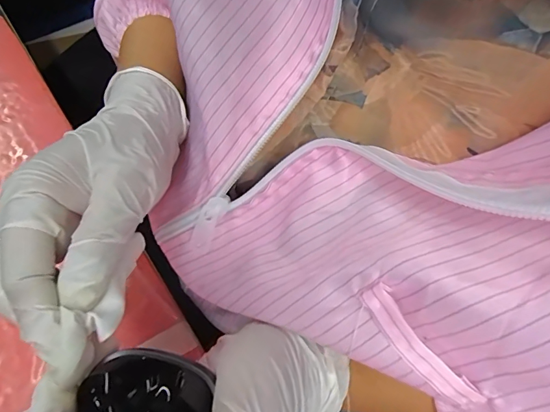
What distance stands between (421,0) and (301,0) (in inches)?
2.08

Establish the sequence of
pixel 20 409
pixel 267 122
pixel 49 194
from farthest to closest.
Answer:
pixel 20 409, pixel 267 122, pixel 49 194

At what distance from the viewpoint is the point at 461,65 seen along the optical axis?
14.3 cm

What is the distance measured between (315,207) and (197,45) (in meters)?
0.091

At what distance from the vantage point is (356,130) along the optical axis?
0.608 feet

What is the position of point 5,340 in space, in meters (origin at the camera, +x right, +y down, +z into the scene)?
(-0.178, 0.089, 0.261)

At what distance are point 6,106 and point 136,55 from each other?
16.5cm

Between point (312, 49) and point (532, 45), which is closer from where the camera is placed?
point (532, 45)

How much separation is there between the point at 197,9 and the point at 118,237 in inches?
4.20

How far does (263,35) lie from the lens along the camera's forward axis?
183mm

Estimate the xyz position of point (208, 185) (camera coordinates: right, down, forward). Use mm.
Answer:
(-33, -11, 199)

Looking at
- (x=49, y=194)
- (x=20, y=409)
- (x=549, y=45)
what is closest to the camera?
(x=549, y=45)

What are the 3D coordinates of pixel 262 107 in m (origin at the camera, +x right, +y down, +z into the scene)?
(-0.007, -0.047, 0.188)

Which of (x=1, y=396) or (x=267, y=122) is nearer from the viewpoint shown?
(x=267, y=122)

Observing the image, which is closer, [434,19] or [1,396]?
[434,19]

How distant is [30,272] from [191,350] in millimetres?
151

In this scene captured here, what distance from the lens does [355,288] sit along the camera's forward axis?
159 millimetres

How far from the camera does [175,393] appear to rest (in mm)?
171

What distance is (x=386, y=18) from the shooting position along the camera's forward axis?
0.501ft

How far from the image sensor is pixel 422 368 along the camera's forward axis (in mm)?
147

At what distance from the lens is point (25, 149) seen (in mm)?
322

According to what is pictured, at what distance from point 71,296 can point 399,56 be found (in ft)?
0.519

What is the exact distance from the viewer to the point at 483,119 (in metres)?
0.153
